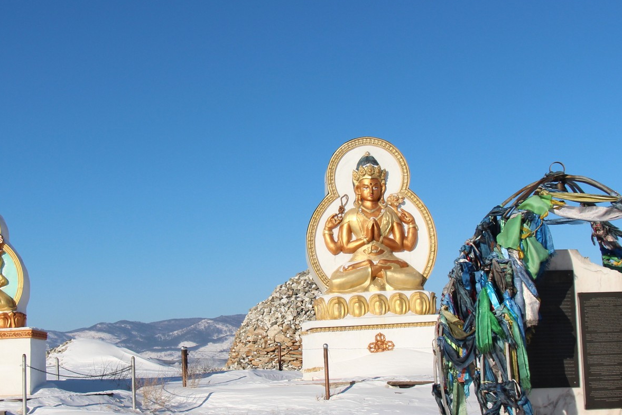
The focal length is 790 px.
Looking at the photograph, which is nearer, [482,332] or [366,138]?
[482,332]

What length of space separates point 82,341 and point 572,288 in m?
23.7

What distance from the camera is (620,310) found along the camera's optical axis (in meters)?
7.98

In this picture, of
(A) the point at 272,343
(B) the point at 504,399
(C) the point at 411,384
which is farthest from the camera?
(A) the point at 272,343

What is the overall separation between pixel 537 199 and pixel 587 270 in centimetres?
92

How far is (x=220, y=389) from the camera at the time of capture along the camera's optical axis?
1582cm

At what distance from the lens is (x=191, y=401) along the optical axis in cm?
1429

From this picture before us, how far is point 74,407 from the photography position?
12.7 metres

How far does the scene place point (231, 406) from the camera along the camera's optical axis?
45.3 feet

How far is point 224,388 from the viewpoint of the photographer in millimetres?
16064

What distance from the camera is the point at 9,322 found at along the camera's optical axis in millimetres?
14601

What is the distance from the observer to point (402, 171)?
2025 cm

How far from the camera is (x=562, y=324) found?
7911 mm

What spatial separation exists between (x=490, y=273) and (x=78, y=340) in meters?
23.9

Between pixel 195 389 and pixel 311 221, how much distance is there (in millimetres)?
5824

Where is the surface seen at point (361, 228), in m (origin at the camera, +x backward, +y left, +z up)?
(-19.54, -1.26, -0.53)

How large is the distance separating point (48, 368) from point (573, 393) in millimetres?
19356

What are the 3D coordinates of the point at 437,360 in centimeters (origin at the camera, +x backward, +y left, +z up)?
(-774, -125, -152)

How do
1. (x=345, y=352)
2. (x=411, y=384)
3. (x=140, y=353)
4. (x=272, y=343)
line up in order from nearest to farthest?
(x=411, y=384)
(x=345, y=352)
(x=272, y=343)
(x=140, y=353)

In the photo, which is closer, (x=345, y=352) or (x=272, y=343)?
(x=345, y=352)

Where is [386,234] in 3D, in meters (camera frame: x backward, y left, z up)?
(-19.55, -1.86, -0.68)

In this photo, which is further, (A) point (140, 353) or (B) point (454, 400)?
(A) point (140, 353)

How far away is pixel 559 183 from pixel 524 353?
197 centimetres
